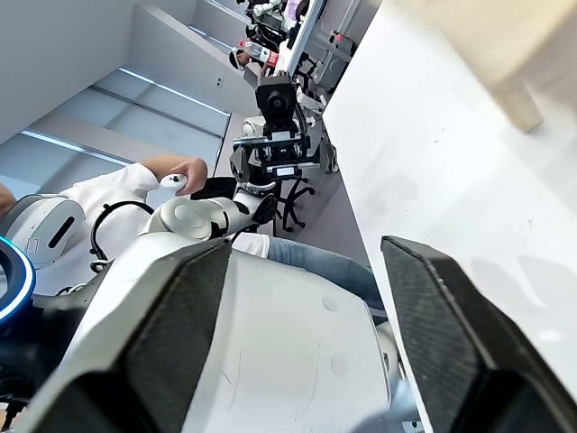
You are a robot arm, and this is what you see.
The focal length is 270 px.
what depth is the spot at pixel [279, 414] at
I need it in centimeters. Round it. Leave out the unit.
25

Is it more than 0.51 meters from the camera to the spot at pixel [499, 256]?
No.

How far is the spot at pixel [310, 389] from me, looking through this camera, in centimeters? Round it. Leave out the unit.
27

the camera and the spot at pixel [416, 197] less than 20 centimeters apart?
No.

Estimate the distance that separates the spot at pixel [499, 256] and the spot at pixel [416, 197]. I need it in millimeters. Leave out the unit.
139

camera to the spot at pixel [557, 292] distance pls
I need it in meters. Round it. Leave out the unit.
0.21

